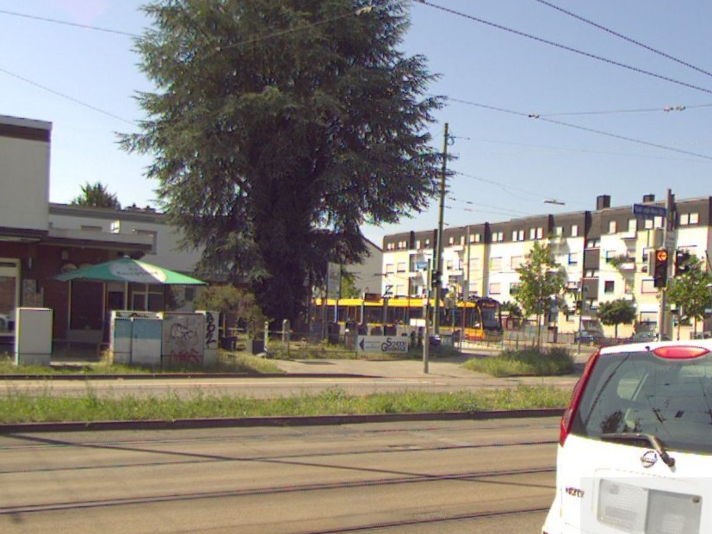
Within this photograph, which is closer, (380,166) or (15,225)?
(15,225)

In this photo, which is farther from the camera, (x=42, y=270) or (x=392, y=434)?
(x=42, y=270)

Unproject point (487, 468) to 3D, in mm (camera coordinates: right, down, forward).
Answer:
(1351, 1996, 8592)

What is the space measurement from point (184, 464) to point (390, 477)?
1.99 meters

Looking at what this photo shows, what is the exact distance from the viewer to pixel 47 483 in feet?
22.9

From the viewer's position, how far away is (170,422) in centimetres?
1082

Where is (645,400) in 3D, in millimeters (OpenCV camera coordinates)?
(1497, 665, 4373)

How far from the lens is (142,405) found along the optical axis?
36.1 ft

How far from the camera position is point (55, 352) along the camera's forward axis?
76.7 feet

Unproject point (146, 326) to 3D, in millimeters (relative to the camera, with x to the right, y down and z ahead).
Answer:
(-5577, 1537, 22435)

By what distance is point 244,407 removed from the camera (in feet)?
38.4

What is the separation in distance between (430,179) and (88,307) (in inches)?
711

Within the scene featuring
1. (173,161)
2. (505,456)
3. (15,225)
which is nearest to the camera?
(505,456)

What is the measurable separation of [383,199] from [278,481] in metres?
31.2

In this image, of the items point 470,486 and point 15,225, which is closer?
point 470,486

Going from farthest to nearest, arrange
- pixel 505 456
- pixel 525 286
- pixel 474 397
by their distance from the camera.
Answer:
pixel 525 286 > pixel 474 397 > pixel 505 456

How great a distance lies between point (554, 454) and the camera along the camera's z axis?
4.15 meters

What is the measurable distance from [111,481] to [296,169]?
3128 cm

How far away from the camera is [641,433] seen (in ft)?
11.9

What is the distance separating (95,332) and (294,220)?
48.7 ft

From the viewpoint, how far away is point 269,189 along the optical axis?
39.8 metres

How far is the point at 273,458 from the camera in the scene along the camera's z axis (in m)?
8.61

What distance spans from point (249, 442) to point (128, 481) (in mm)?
2538
